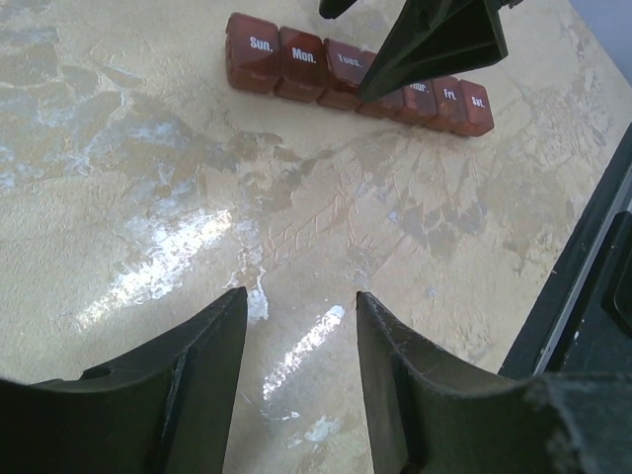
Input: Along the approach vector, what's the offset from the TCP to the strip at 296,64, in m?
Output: around 0.140 m
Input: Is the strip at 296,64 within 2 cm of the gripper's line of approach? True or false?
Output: false
